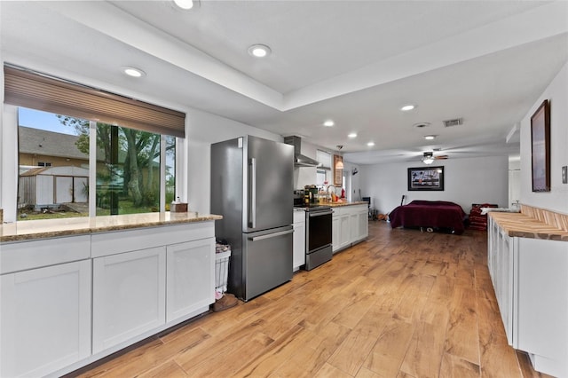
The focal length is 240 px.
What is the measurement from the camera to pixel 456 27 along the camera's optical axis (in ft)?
5.68

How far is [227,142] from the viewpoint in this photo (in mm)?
2766

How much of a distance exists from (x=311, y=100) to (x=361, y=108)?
666 millimetres

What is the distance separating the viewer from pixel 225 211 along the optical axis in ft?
9.02

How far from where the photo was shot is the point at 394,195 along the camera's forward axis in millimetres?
9094

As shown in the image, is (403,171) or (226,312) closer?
(226,312)

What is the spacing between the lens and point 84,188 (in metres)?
2.23

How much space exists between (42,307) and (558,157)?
3799 mm

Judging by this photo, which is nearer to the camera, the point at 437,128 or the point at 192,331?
the point at 192,331

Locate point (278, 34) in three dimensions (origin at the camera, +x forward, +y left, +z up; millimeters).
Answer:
(1812, 43, 1161)

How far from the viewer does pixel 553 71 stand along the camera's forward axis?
1973 millimetres

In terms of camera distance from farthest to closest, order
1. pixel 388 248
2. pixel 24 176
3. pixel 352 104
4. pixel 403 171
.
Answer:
pixel 403 171 > pixel 388 248 > pixel 352 104 > pixel 24 176

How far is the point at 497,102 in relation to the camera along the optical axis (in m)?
2.73

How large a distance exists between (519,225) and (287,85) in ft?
8.14

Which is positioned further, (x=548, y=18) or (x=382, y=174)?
(x=382, y=174)

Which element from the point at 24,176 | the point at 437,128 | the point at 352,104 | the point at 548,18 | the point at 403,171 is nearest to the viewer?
the point at 548,18

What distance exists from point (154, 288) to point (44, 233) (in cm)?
80

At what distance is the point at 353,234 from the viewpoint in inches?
190

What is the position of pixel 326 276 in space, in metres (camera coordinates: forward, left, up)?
(3.24, -0.57, -1.17)

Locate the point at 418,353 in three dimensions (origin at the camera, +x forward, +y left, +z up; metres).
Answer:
(1.72, -0.96, -1.17)

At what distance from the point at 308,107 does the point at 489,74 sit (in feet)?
5.48

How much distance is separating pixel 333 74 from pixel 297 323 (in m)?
2.38

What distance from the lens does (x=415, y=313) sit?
7.45ft
